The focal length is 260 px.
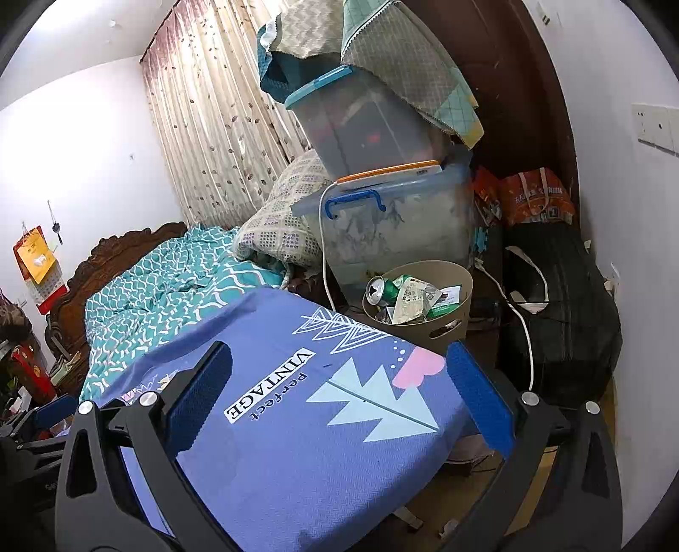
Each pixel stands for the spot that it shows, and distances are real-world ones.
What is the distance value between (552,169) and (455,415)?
1.21 meters

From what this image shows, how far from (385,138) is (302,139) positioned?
35.44 inches

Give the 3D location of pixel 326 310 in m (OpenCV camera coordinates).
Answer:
(-0.022, 0.070, 0.493)

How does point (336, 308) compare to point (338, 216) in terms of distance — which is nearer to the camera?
point (338, 216)

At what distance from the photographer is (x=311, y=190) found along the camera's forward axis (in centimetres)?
86.3

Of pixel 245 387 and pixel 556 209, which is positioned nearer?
pixel 245 387

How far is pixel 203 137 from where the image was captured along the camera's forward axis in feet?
5.35

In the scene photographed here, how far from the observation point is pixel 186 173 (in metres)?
1.96

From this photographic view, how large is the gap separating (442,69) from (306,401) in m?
0.66

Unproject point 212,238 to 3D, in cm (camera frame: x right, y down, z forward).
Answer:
(-99.1, -27.6, 188.9)

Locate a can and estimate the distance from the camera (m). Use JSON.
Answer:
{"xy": [380, 291], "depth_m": 0.475}

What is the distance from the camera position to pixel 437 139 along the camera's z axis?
550 millimetres

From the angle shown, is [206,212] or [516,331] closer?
[516,331]

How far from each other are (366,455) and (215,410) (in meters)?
0.25

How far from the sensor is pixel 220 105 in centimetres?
140.0

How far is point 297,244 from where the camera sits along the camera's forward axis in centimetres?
78.3

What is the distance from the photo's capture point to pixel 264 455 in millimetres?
240

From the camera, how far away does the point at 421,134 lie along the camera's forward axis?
51.2 centimetres

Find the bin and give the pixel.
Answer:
[465,295]
